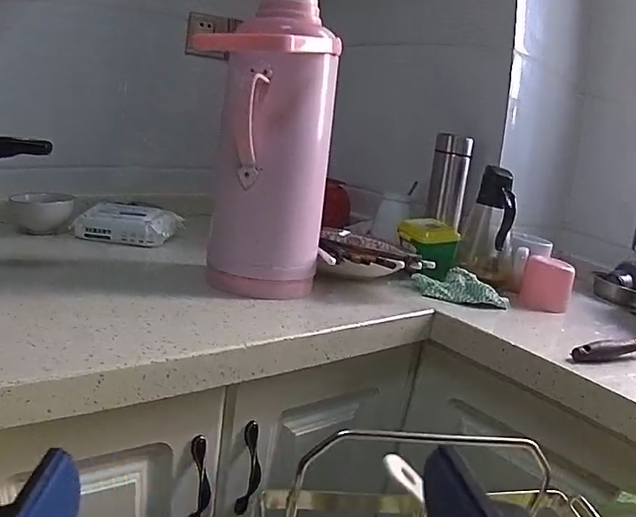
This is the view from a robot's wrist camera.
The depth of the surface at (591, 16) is 98 cm.
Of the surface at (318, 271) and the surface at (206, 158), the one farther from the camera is the surface at (206, 158).
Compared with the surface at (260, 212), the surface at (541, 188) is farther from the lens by 39 cm.
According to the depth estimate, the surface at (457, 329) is 63 cm from the camera.
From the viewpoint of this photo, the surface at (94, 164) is 91 cm away.
